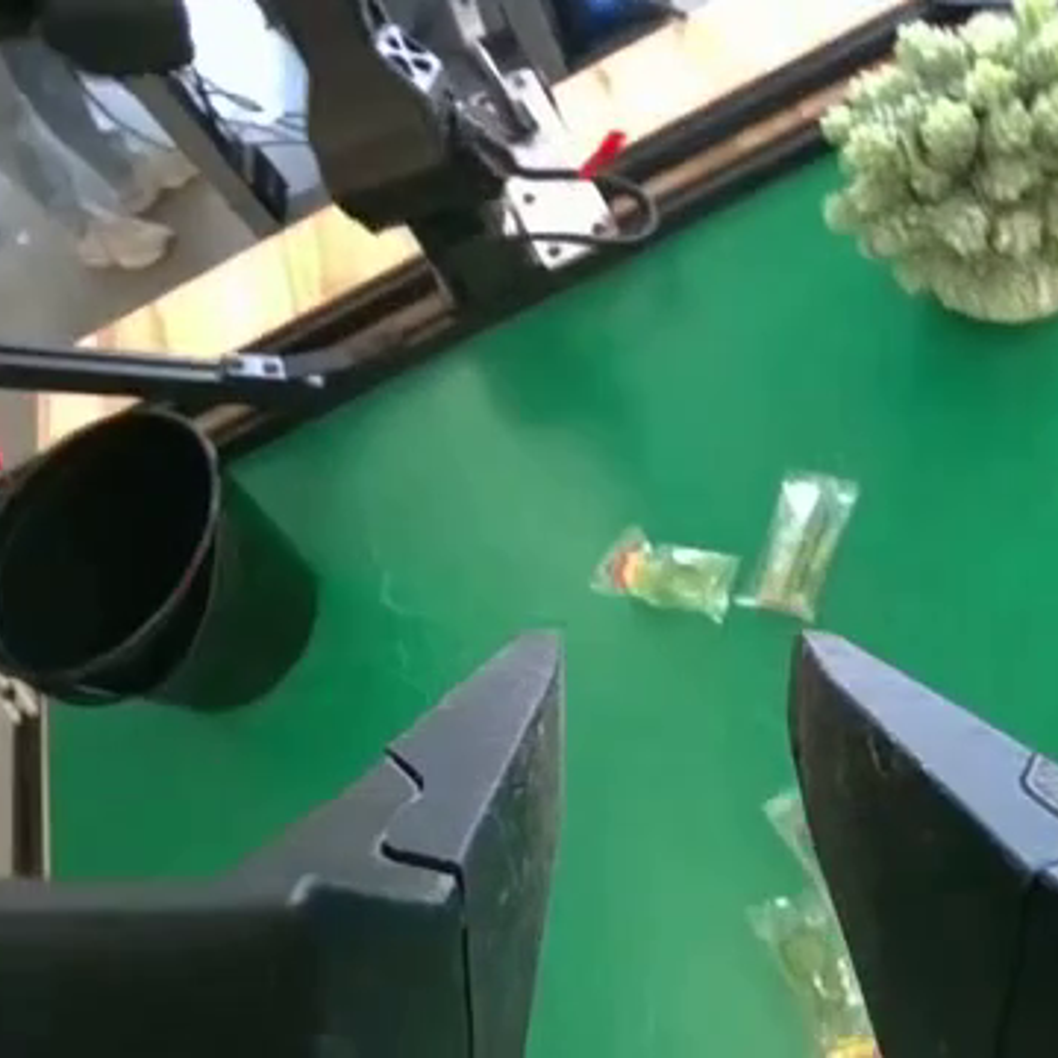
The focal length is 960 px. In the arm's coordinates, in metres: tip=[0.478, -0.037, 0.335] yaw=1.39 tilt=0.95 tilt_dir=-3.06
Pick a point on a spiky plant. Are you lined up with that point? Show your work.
Spiky plant: pixel (1009, 136)
Where the gripper would land if lowered straight down: (920, 983)
Error right in the image ≈ 0.092 m
Error up in the image ≈ 0.291 m
Image right, in the arm's axes = (cos(yaw), sin(yaw)) = (cos(1.39), sin(1.39)) = (0.180, 0.984)
Image up, in the arm's axes = (-sin(yaw), cos(yaw)) = (-0.984, 0.180)
Move = error right * image right + error up * image up = 0.092 * (0.180, 0.984) + 0.291 * (-0.984, 0.180) = (-0.270, 0.143) m
Goal = tip + move = (0.478, -0.037) + (-0.270, 0.143) = (0.208, 0.106) m
Length of the move = sqrt((-0.270)^2 + 0.143^2) = 0.306 m
Lined up (within 0.02 m)? 0.306 >= 0.02, so no
